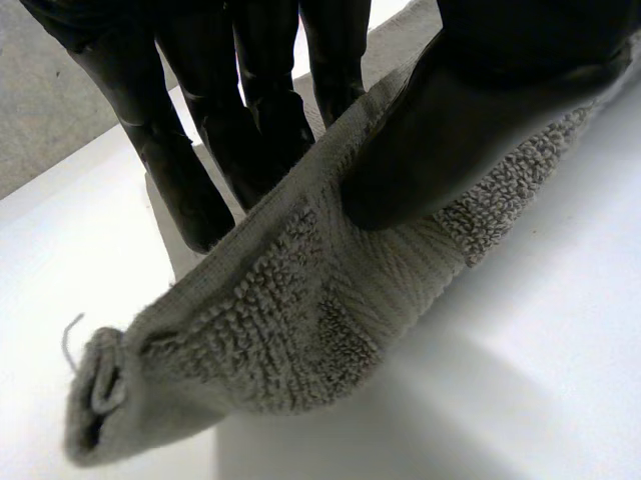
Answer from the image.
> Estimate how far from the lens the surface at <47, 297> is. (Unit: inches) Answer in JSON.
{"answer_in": 12.7}
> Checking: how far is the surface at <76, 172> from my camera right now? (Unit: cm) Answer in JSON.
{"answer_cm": 53.2}
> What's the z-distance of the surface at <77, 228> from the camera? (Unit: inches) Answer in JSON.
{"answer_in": 15.5}
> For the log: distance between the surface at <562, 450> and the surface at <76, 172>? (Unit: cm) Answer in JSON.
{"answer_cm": 59.9}
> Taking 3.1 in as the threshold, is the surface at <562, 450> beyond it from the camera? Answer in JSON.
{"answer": true}
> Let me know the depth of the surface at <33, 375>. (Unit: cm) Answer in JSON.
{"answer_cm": 26.0}
